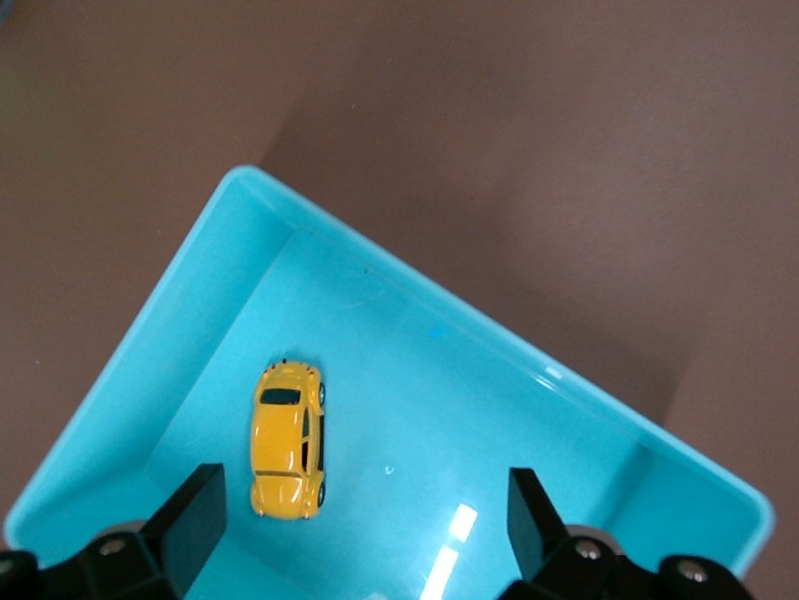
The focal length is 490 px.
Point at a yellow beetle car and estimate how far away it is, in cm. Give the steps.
Position in the image: (287, 449)
Edge pixels: (288, 361), (288, 518)
Span in pixels = 518 - 361 = 157 px
Actual span ≈ 10.3 cm
Distance from the camera = focal length × actual span / span in pixels = 490 × 10.3 / 157 = 32.1 cm
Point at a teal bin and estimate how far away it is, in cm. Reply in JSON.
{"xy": [442, 400], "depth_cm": 33.9}
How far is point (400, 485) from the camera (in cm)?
33.9
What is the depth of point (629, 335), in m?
0.331
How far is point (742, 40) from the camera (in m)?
0.331
